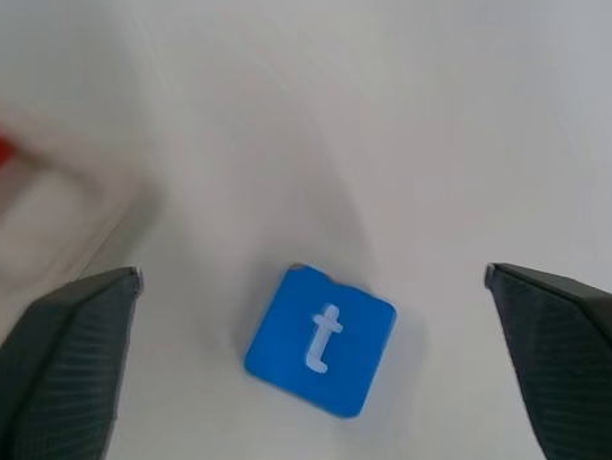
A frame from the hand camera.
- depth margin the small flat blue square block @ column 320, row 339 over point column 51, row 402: 70 mm.
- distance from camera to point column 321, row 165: 172 mm.
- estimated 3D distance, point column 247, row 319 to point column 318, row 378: 28 mm.
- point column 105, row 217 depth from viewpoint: 150 mm.
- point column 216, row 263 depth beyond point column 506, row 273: 50 mm.
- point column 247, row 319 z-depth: 144 mm.
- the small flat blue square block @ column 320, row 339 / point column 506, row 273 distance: 52 mm.
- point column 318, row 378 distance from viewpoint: 130 mm.
